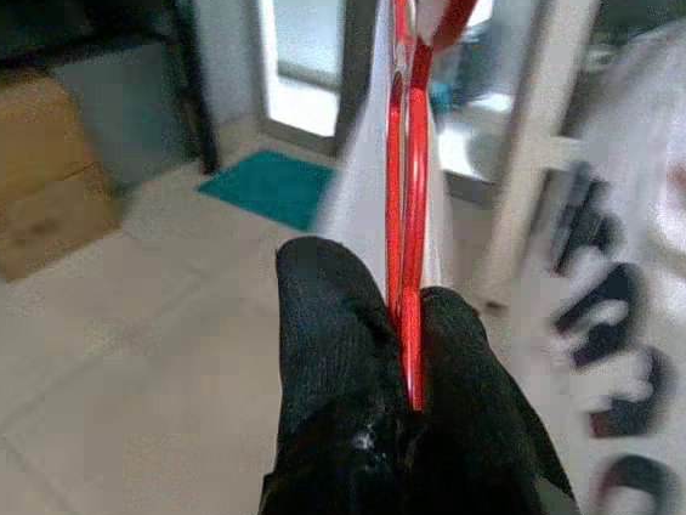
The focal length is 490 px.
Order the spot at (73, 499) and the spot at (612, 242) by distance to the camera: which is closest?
the spot at (612, 242)
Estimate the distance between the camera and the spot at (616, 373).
Estimated at 38.1 cm.
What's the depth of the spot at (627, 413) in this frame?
Approximately 37.7 cm.
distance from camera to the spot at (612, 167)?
35.0 cm from the camera.
